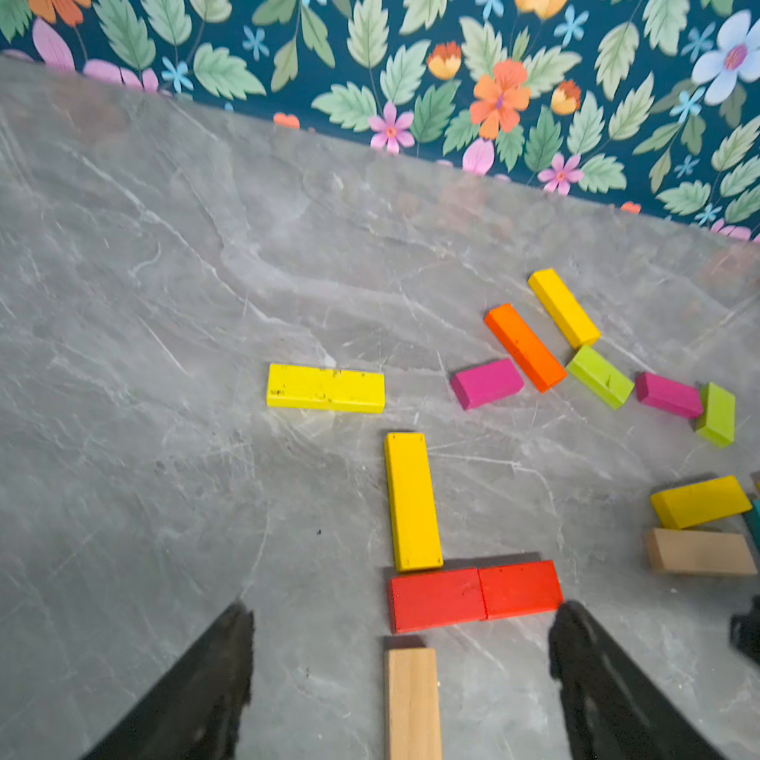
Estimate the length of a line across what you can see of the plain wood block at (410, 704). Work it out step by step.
Real size ≈ 2.9 cm
Endpoints: (387, 705), (438, 703)
Apparent size = √((438 − 387)² + (705 − 703)²) = 51 px
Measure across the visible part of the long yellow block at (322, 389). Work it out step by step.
Real size ≈ 8.8 cm
Endpoints: (268, 384), (385, 395)
Apparent size = √((385 − 268)² + (395 − 384)²) = 118 px
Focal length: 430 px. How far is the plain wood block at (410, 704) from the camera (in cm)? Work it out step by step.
Distance from the camera = focal length × real size / apparent size = 430 × 2.9 / 51 = 24.5 cm
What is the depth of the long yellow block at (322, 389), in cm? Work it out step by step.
Distance from the camera = focal length × real size / apparent size = 430 × 8.8 / 118 = 32.1 cm
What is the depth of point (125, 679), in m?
0.224
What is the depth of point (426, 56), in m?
0.479
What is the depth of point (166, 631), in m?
0.238
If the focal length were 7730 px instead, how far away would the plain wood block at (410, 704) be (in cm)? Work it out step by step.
Distance from the camera = focal length × real size / apparent size = 7730 × 2.9 / 51 = 439.5 cm
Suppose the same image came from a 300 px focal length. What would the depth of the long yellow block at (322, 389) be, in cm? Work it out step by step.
Distance from the camera = focal length × real size / apparent size = 300 × 8.8 / 118 = 22.4 cm
